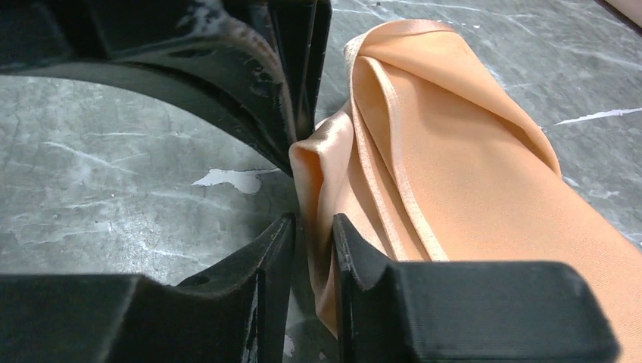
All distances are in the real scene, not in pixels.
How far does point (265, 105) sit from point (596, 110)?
0.241 metres

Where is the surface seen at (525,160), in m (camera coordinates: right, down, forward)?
(0.108, -0.011, 0.178)

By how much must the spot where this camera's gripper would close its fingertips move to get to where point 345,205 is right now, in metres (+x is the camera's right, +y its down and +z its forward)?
(0.015, -0.006, 0.010)

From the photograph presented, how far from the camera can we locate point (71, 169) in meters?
0.164

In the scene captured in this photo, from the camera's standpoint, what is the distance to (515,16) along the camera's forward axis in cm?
27.1

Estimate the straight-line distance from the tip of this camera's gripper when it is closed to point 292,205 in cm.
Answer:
2.2

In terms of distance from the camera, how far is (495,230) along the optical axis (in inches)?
6.38

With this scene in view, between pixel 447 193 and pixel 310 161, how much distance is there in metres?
0.084

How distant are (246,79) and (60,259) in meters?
0.128

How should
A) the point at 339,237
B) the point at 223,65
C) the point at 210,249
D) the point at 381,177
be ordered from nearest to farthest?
the point at 223,65 → the point at 339,237 → the point at 210,249 → the point at 381,177

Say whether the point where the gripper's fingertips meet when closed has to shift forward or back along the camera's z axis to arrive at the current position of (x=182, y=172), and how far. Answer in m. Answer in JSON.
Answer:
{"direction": "forward", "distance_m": 0.020}

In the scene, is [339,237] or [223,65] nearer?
[223,65]

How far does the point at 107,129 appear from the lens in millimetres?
178

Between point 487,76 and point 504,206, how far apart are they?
0.268 feet

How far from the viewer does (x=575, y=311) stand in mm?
31

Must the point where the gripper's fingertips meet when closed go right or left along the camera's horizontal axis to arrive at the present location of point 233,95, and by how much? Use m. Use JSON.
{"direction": "left", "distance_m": 0.021}

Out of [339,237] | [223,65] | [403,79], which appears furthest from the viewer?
[403,79]

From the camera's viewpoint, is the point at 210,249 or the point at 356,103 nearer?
the point at 210,249

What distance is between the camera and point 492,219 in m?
0.165

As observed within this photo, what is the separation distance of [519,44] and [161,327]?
29.9 centimetres

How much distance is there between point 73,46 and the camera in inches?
2.11

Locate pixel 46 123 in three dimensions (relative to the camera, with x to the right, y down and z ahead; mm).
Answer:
(-152, -31, 176)

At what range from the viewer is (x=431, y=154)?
0.591 feet

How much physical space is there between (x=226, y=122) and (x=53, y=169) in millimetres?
116

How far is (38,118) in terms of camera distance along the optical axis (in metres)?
0.177

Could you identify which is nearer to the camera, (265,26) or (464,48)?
(265,26)

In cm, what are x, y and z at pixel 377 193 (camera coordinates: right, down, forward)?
(2.5, 0.7, 16.6)
